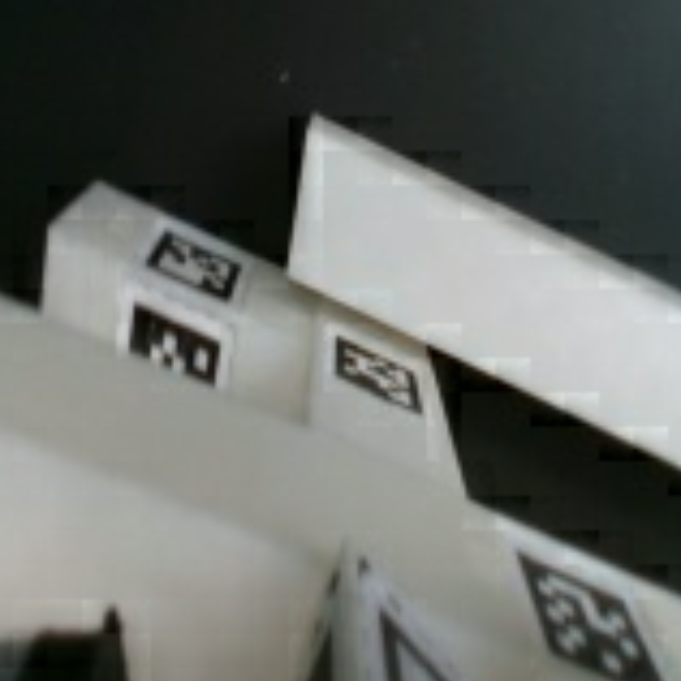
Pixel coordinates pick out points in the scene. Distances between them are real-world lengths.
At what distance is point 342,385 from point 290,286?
1.38 inches

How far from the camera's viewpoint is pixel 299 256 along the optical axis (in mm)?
156

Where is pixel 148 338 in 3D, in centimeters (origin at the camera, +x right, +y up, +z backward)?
(-4.3, 0.0, -15.6)

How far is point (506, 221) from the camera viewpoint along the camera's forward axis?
157 millimetres

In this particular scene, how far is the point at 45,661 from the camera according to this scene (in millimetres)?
74

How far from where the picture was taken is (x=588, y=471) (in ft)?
0.63

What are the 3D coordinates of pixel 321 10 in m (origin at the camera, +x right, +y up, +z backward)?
(-0.005, 0.048, -0.177)

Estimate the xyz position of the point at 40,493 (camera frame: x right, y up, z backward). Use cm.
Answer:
(-3.9, -1.1, -9.0)

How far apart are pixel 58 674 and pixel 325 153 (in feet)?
0.31

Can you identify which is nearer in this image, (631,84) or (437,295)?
(437,295)

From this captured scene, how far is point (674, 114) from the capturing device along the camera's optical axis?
0.587ft

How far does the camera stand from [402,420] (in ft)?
0.46

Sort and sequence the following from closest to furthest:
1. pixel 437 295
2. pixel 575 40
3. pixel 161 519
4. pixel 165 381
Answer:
1. pixel 161 519
2. pixel 165 381
3. pixel 437 295
4. pixel 575 40

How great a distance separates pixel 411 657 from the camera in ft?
0.27

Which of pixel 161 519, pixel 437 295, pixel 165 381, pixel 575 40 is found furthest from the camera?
pixel 575 40

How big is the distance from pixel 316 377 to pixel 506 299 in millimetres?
47

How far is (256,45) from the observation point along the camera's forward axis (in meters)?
0.18

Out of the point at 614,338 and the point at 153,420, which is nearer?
the point at 153,420

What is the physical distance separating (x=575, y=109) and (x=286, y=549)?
0.402 feet

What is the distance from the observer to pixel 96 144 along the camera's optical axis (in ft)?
0.60

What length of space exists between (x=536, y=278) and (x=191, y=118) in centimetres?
9.2

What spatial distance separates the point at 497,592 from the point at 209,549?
0.141 ft

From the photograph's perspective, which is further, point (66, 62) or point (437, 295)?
point (66, 62)
